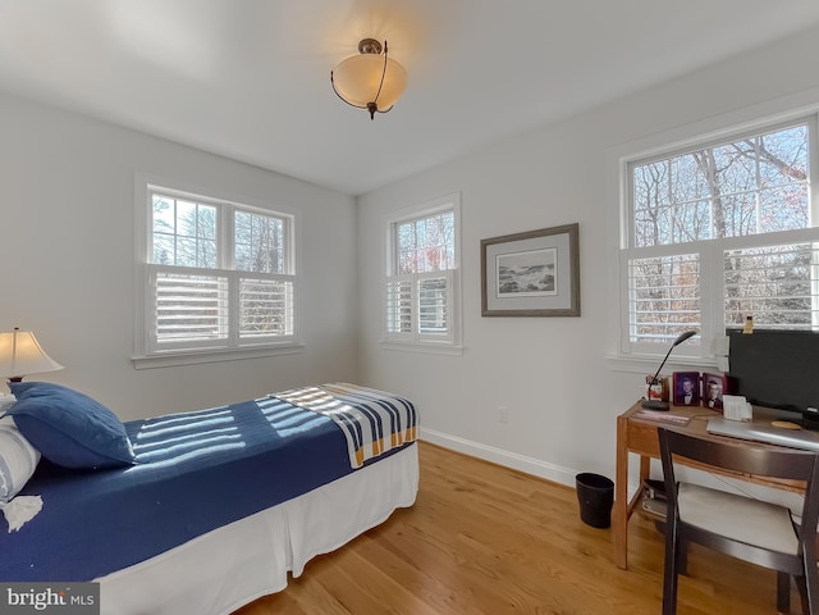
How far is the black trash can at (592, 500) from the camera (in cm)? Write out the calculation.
Edge pixels: (594, 473), (594, 528)
Physical span ≈ 32.1 cm
Span in pixels = 528 - 473 = 55 px
Focal length ≈ 360 px
Distance from the camera = focal length * physical span / span in pixels = 360 * 32.1 / 55 = 210.1 cm
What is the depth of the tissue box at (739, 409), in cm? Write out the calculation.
Edge pixels: (722, 408), (752, 408)
Physical span ≈ 14.1 cm
Span in pixels = 752 - 722 = 30 px
Distance from the camera = focal length * physical span / span in pixels = 360 * 14.1 / 30 = 169.2 cm
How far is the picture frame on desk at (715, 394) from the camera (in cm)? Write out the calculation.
Edge pixels: (714, 373), (714, 410)
Physical span ≈ 20.1 cm
Span in pixels = 410 - 373 = 37 px
Distance from the camera = focal length * physical span / span in pixels = 360 * 20.1 / 37 = 195.6 cm
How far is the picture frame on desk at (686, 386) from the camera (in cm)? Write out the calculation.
Edge pixels: (686, 371), (686, 406)
Physical span ≈ 19.5 cm
Span in pixels = 406 - 371 = 35 px
Distance from the camera = focal length * physical span / span in pixels = 360 * 19.5 / 35 = 200.6 cm
